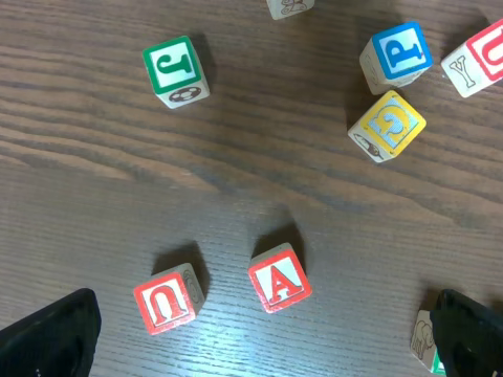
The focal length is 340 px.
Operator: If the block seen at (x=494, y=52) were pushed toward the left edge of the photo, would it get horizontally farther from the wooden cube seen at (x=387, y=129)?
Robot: No
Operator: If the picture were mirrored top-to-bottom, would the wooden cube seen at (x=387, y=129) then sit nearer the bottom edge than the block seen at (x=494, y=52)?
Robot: No
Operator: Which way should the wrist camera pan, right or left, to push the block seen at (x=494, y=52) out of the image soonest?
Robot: Left
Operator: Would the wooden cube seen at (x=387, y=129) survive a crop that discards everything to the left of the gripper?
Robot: Yes
